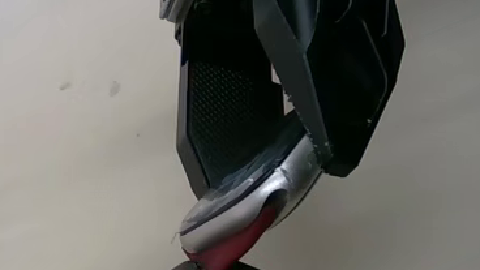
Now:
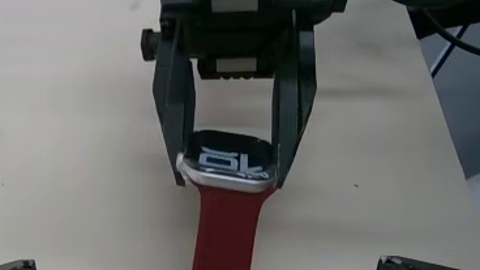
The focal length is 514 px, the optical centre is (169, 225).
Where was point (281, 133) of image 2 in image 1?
moved
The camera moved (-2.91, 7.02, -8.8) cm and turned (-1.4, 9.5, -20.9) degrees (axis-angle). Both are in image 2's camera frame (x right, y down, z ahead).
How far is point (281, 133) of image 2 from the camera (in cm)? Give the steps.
In image 1: it moved, so can't triangulate
Estimated depth ≈ 19.6 cm
